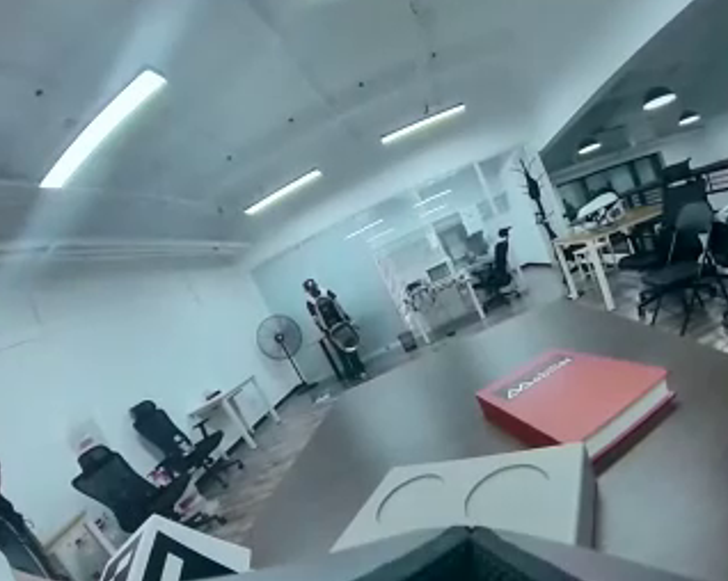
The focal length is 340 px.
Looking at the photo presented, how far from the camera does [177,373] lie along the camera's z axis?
13.501 feet

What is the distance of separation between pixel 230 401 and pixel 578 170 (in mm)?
6539

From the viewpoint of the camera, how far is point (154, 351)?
3.981 meters

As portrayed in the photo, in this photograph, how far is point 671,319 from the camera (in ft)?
5.848

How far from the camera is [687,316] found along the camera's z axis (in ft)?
5.073

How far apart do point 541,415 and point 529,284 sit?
18.586ft

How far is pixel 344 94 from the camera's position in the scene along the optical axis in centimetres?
460.0

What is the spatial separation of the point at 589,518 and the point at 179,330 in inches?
197.18

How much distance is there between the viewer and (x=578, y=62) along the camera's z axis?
2964 millimetres

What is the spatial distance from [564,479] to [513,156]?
5.968 meters

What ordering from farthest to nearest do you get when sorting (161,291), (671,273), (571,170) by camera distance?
(571,170) → (161,291) → (671,273)

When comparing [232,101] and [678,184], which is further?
[232,101]

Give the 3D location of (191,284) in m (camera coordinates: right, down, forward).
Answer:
(-2.472, -0.137, 5.040)

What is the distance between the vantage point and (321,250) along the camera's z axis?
5.929 m

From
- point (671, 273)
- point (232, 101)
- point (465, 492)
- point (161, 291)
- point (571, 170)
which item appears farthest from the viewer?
point (571, 170)

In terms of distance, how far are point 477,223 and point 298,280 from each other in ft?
10.101

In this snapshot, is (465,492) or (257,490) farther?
(257,490)

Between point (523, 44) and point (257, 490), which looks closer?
point (257, 490)

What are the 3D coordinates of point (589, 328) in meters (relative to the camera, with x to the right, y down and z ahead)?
(0.469, 0.066, 0.620)

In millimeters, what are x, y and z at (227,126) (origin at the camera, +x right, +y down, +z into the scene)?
(-1709, -1998, 4268)

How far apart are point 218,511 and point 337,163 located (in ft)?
16.474

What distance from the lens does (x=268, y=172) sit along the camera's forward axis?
5.563 meters

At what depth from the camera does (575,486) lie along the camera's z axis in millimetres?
199
